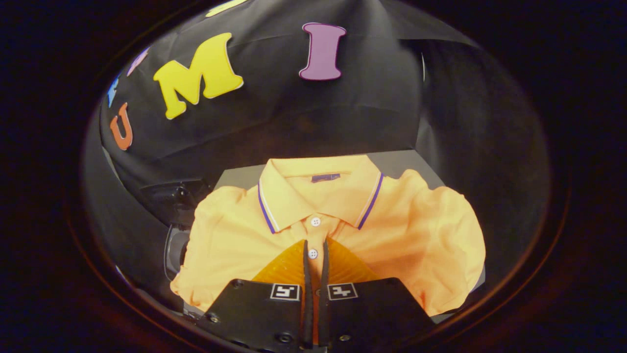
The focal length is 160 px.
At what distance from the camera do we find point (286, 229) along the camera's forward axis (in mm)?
149

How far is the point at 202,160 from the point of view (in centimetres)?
57.6

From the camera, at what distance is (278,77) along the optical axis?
1.277 feet

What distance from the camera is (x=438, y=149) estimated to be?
1.294 feet

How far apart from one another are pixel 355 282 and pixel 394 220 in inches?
3.49

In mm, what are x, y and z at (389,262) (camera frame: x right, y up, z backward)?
(60, -81, -105)

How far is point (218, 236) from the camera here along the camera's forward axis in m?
0.146

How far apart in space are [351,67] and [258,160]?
21.67 inches

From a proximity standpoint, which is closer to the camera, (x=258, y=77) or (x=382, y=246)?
(x=382, y=246)

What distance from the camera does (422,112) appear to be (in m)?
0.407

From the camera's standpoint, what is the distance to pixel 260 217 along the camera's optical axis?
0.531ft

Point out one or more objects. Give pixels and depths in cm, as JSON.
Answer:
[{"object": "grey board", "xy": [407, 164], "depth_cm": 21.0}, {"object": "orange polo shirt", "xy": [401, 230], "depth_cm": 12.9}]

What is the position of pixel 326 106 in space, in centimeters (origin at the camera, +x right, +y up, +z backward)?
(2.9, 29.1, -49.7)

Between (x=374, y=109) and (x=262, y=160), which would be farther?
(x=262, y=160)

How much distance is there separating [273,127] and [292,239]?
0.501 meters

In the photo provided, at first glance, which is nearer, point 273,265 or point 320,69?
point 273,265

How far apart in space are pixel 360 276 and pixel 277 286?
5.1 cm

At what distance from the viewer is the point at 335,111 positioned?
0.514 metres
